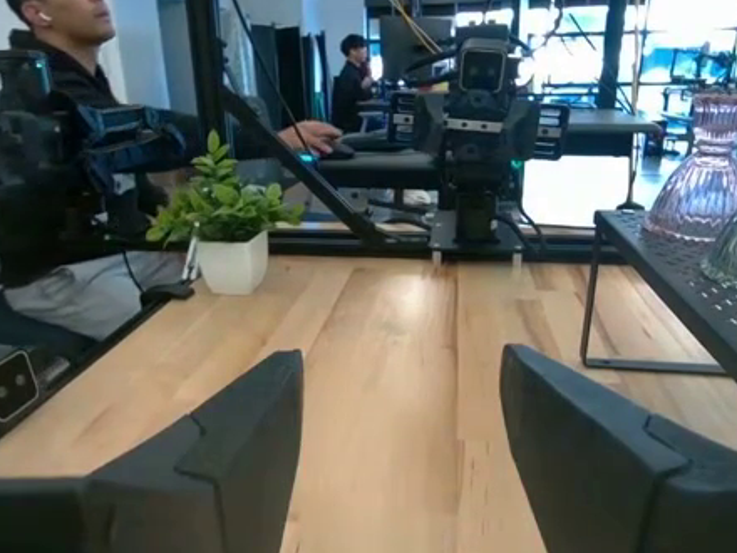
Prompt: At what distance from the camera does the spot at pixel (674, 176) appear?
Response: 388 mm

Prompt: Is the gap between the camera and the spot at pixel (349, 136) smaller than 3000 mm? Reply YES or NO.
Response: YES

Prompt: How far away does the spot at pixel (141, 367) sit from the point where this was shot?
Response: 494 mm

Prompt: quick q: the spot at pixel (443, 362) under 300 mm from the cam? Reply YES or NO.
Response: NO

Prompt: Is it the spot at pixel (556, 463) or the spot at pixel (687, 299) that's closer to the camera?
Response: The spot at pixel (556, 463)

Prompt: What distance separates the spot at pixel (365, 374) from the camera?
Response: 480 mm

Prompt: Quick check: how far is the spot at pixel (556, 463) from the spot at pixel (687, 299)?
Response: 236 mm

